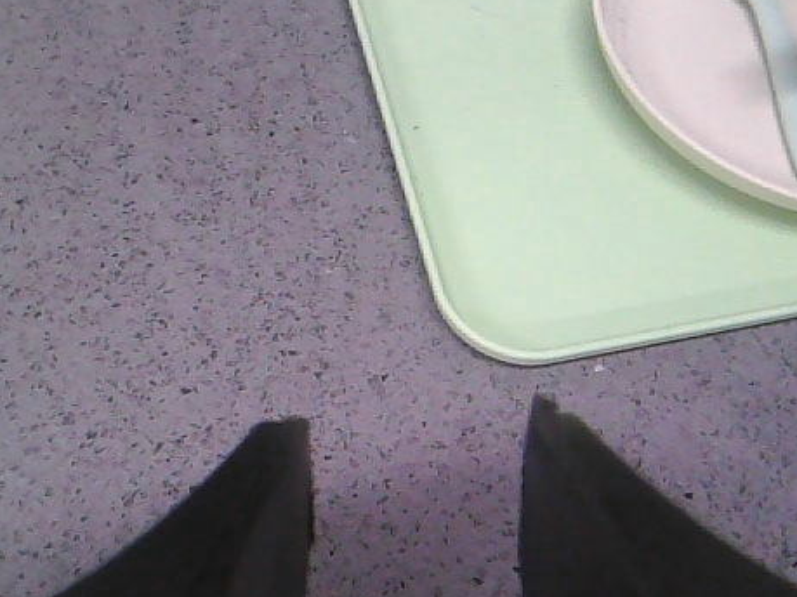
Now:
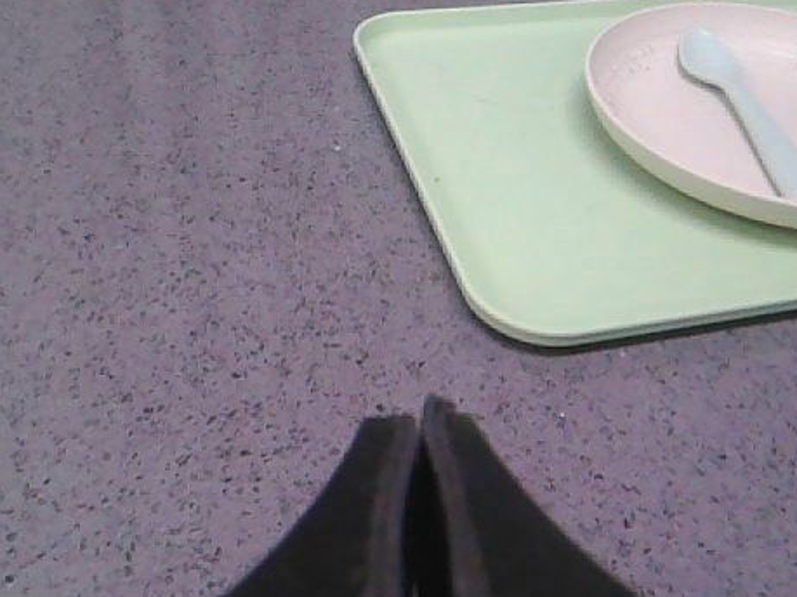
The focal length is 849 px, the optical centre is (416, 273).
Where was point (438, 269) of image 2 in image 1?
[409, 252]
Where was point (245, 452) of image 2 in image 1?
hidden
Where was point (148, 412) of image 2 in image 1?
[91, 437]
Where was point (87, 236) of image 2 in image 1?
[20, 201]
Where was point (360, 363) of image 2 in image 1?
[318, 376]
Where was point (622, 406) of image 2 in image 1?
hidden
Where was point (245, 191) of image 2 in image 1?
[198, 138]
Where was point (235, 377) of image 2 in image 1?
[184, 393]
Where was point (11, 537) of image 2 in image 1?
out of view
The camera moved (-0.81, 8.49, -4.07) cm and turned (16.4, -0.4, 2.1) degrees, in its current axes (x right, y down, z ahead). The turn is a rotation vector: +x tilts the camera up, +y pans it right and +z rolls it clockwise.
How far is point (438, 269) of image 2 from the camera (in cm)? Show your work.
Match in image 1: (409, 252)
Lens distortion: small
Corrected for the turn = (409, 252) rotated by (-16.4, 0.4, -2.1) degrees = (419, 500)
Shift in y = 500 − 269 = 231 px
Pixels from centre = 500 − 273 = 227 px
Depth = (focal length × move down − pixels from centre × move ahead) / shift = (849 × 8.49 − 227 × (-4.07)) / 231 = (7208.01 − (-923.89)) / 231 = 8131.9 / 231 = 35.2 cm
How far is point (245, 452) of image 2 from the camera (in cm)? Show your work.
Match in image 1: hidden, so can't triangulate
Depth ≈ 28.0 cm
